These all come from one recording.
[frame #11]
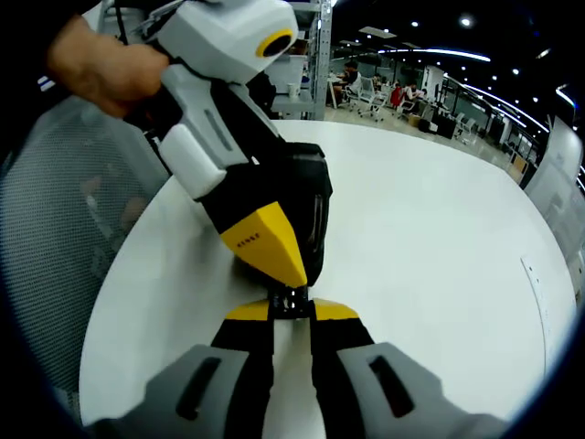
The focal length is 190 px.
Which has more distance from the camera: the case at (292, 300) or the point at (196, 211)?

The point at (196, 211) lies farther out.

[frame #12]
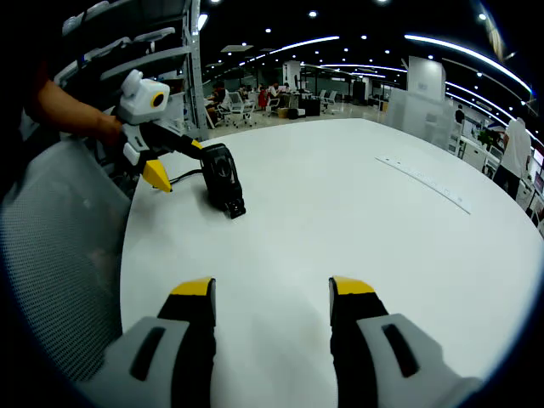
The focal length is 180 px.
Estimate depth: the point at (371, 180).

Maybe 324 mm.

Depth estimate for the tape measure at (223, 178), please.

About 246 mm from the camera.

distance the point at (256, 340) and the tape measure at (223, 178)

Roughly 205 mm in a straight line.

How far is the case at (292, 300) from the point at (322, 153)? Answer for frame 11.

approx 99 mm

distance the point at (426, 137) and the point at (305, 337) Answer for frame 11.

Straight line: 3995 mm.

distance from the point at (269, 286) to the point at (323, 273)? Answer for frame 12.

That's roughly 58 mm.

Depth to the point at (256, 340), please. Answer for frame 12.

Close to 120 mm.

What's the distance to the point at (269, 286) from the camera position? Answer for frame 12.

165 mm, roughly.

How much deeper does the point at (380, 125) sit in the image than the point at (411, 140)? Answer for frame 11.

2473 mm more distance.

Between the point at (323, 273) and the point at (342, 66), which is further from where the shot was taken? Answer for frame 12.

The point at (342, 66) lies farther out.

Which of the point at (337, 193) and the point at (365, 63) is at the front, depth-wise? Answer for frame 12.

The point at (337, 193) is closer to the camera.

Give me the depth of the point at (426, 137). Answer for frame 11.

Roughly 2789 mm from the viewpoint.

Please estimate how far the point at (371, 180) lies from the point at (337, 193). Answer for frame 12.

The distance is about 101 mm.

